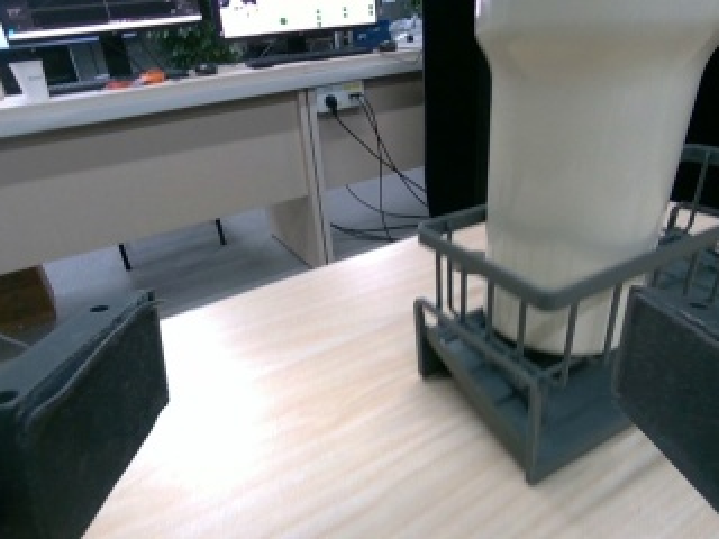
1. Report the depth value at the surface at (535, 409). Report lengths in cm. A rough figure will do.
21cm
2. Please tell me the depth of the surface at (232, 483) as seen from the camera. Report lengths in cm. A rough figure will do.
24cm
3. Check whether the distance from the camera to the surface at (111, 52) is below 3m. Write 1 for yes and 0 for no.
1
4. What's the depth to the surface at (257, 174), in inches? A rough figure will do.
61in
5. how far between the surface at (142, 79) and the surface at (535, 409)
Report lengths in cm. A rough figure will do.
150cm
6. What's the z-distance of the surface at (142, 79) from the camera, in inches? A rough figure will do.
55in
